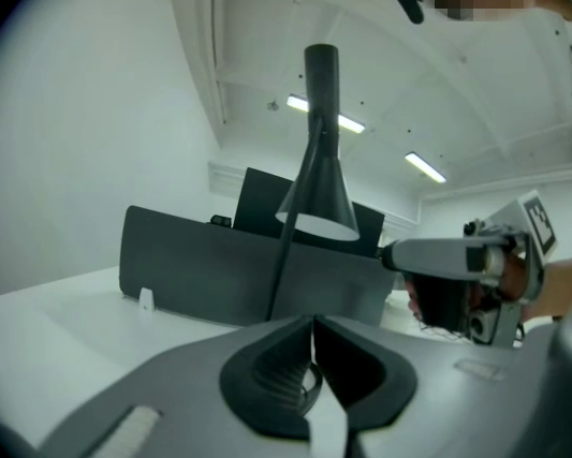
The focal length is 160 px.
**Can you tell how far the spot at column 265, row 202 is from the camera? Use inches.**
22.0 inches, roughly.

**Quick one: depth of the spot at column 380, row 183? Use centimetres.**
About 370.6 centimetres.

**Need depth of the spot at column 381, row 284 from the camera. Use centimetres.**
44.4 centimetres, roughly.

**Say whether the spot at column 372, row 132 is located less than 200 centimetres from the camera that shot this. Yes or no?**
no

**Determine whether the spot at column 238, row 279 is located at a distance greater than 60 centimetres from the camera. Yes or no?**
no

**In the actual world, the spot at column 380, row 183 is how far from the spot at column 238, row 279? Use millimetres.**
Best guess: 4376 millimetres.

